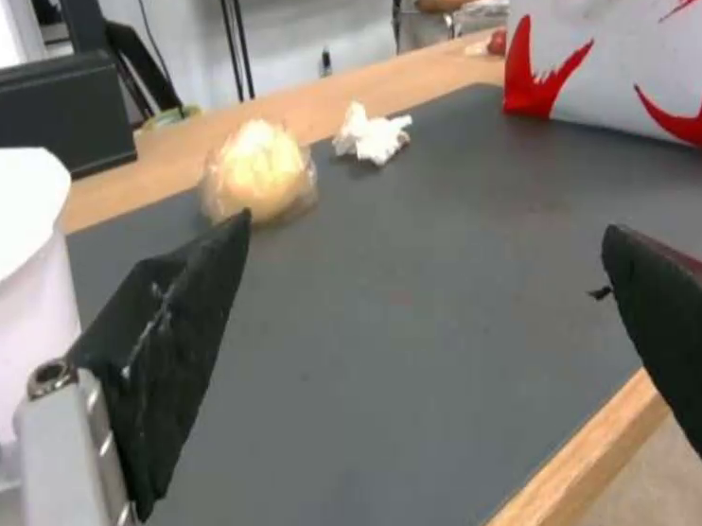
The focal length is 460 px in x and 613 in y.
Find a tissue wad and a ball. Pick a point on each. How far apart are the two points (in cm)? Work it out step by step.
Tissue wad: at (372, 135), depth ≈ 43.9 cm
Ball: at (258, 171), depth ≈ 35.0 cm
Difference across the image ≈ 9.1 cm
Depth difference = 43.9 - 35.0 = 8.9 cm
Straight-line distance = √(difference across the image² + depth difference²) = √(9.1² + 8.9²) = 12.7 cm
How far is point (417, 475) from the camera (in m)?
0.19
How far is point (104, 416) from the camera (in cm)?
7.3
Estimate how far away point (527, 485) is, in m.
0.18
